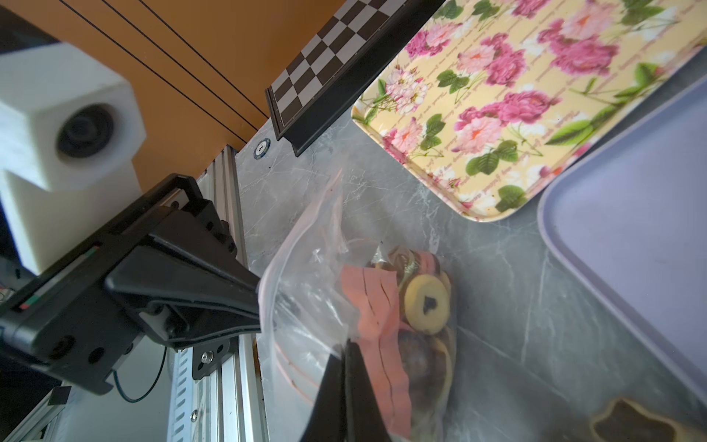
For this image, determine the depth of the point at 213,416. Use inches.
about 10.0 in
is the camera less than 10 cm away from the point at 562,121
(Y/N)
N
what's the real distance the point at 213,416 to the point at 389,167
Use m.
about 0.299 m
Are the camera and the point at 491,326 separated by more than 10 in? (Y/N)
N
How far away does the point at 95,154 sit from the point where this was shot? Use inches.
about 3.3 in
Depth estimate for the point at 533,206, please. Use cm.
about 16.6 cm
